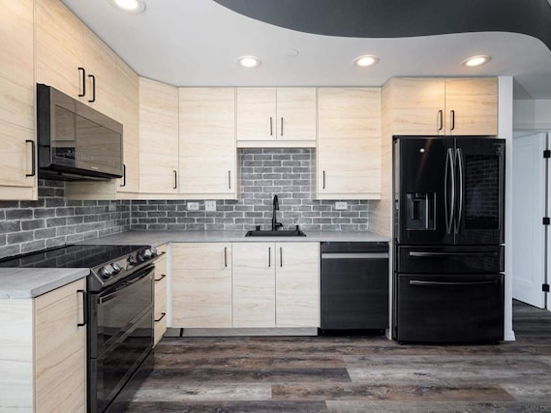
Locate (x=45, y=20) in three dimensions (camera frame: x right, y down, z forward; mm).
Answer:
(-1174, -946, 1655)

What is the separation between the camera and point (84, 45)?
80.0 inches

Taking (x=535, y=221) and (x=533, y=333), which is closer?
(x=533, y=333)

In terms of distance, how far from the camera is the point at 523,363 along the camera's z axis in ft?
8.36

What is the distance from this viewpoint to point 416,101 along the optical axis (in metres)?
2.91

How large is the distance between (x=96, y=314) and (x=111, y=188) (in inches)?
45.7

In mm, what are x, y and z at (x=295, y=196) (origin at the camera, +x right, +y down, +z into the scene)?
(212, -102, 3487)

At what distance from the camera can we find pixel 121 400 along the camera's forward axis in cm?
179

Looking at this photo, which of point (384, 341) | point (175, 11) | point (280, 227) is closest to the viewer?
point (175, 11)

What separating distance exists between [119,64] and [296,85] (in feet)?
4.94

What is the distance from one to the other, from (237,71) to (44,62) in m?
1.46

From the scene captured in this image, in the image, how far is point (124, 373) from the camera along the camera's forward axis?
181cm

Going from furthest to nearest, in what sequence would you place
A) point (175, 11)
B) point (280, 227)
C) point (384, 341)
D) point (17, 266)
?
1. point (280, 227)
2. point (384, 341)
3. point (175, 11)
4. point (17, 266)

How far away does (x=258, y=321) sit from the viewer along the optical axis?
9.54 ft

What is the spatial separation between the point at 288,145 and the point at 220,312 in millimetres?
1646

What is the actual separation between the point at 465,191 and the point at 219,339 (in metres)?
2.44

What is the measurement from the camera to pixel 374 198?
10.3ft

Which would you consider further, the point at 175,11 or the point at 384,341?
the point at 384,341

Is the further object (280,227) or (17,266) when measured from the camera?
(280,227)

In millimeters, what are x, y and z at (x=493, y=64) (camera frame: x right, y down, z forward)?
(1725, -1129, 2670)

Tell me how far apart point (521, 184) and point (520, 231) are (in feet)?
1.88

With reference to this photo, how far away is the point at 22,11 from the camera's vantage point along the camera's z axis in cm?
149

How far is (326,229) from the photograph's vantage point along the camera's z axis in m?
3.50
